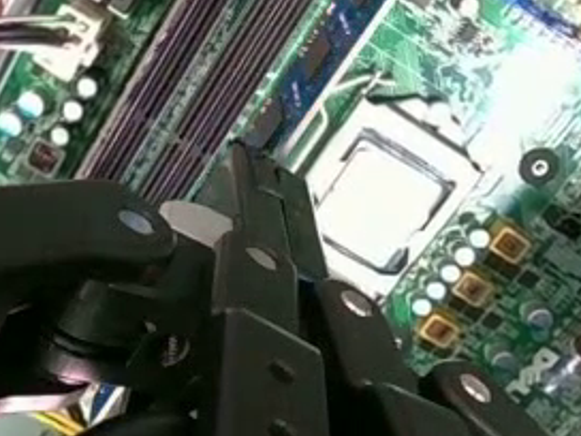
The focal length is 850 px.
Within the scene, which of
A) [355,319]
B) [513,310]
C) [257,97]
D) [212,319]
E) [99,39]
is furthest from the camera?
[513,310]

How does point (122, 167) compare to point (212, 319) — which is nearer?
point (212, 319)

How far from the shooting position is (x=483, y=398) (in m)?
0.12

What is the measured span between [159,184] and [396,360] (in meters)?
0.16

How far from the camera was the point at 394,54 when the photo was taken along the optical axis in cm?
26.0

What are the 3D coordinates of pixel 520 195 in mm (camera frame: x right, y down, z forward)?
(72, -7, 278)

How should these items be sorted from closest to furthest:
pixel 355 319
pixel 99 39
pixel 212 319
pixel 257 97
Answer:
1. pixel 212 319
2. pixel 355 319
3. pixel 99 39
4. pixel 257 97

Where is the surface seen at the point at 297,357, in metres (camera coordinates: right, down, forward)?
(0.001, 0.016, 0.097)

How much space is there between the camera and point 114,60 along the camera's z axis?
0.25 metres

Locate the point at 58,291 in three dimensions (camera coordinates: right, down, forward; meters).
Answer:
(-0.028, 0.009, 0.101)

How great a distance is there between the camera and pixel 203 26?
0.25m

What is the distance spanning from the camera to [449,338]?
0.29 meters

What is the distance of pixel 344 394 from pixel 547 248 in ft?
0.64

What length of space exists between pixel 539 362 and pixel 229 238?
0.21 meters

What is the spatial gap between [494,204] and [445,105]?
3.7cm

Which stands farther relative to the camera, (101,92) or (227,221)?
(101,92)

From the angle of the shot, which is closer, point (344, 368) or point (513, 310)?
point (344, 368)

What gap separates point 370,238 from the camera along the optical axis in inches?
10.82

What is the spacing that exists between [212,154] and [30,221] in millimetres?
166

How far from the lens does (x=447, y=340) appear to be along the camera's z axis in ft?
0.95

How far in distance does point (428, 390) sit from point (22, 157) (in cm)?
18.6

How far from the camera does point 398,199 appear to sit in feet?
0.89

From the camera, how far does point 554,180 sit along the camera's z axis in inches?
10.88
